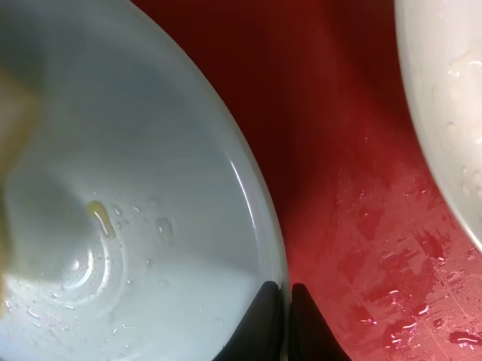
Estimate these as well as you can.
Compute the x-y correction (end-effector frame, no approach) needed to point the gripper at the sponge near [1, 101]. In inches, please. Leave out the unit. Use signs: + is right and down.
Answer: -3.7, -2.0
In this image, is the white plate near [138, 296] less than 1 in from the tips of the fingers?
Answer: no
What is the distance between the camera and the sponge near [1, 101]? In inches, please. Leave out the unit.
Answer: 4.2
